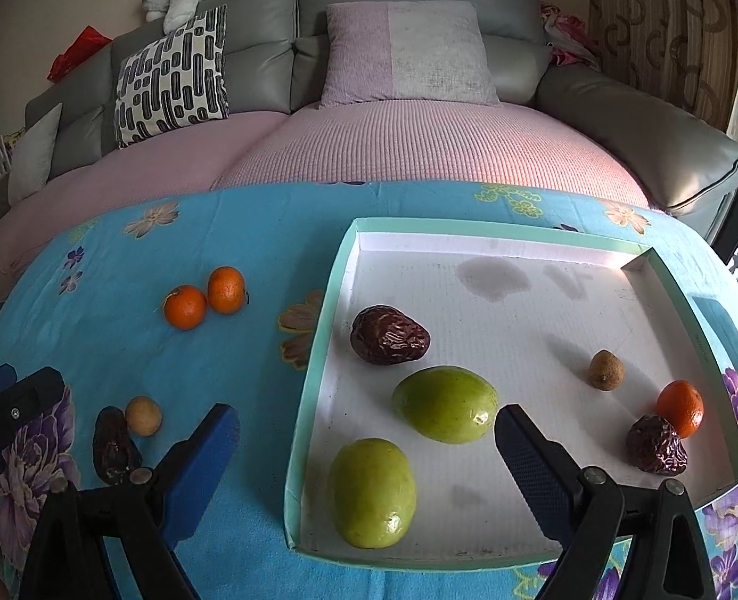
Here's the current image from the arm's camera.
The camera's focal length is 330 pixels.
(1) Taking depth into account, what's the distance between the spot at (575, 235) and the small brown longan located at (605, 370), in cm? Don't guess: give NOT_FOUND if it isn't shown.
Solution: roughly 13.1 cm
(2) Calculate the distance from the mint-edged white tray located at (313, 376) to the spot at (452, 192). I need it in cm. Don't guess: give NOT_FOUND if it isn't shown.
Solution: Just about 26.1 cm.
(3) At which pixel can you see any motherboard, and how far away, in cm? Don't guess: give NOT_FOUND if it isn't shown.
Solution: NOT_FOUND
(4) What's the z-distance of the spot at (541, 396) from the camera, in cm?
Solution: Depth: 17.2 cm.
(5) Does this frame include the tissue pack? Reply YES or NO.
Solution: NO
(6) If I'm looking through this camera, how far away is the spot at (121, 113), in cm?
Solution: Somewhere near 62.0 cm.
